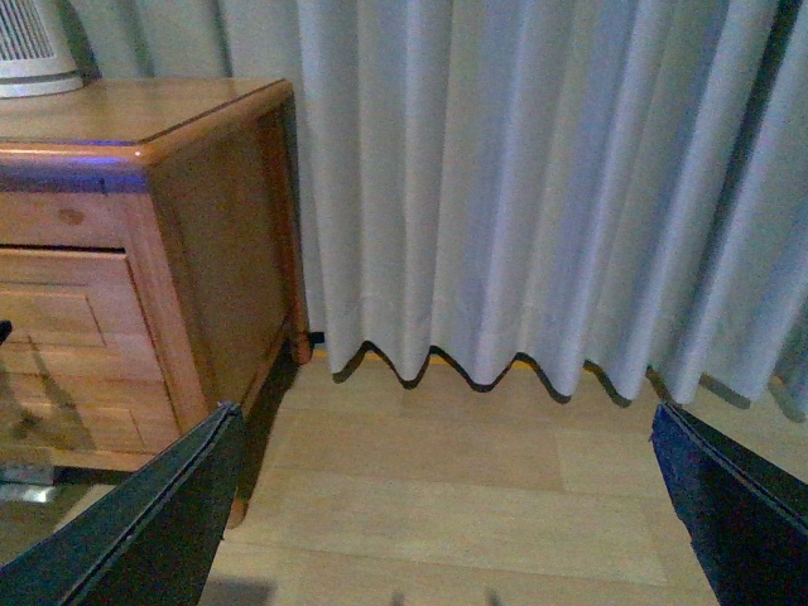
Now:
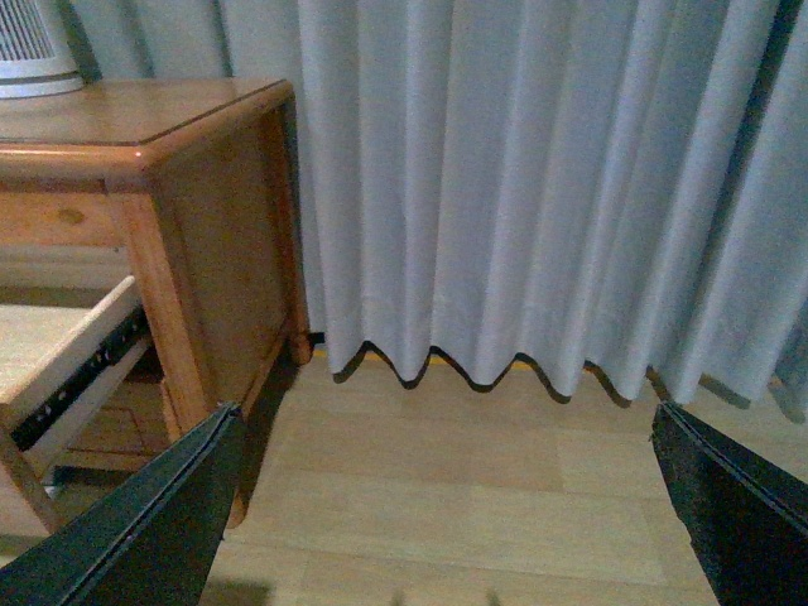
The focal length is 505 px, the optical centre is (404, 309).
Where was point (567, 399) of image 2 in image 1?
[567, 399]
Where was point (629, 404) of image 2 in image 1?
[629, 404]
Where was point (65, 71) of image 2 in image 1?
[64, 70]
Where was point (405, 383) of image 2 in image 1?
[405, 382]
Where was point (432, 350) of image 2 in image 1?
[432, 350]
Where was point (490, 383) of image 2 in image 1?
[490, 382]
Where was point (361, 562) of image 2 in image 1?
[361, 562]
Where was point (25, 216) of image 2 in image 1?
[25, 215]
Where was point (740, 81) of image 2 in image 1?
[740, 80]
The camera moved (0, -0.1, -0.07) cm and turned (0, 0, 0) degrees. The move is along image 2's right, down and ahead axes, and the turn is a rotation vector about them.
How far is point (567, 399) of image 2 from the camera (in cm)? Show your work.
Match in image 1: (567, 399)
Lens distortion: small
With the camera's turn undone = (567, 399) rotated by (0, 0, 0) degrees = (567, 399)
Disparity in x = 567 - 567 = 0 px, too small to triangulate
Depth ≈ 90.1 cm
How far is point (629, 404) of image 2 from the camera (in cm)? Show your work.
Match in image 1: (629, 404)
Lens distortion: small
With the camera's turn undone = (629, 404) rotated by (0, 0, 0) degrees = (629, 404)
Disparity in x = 629 - 629 = 0 px, too small to triangulate
Depth ≈ 88.8 cm
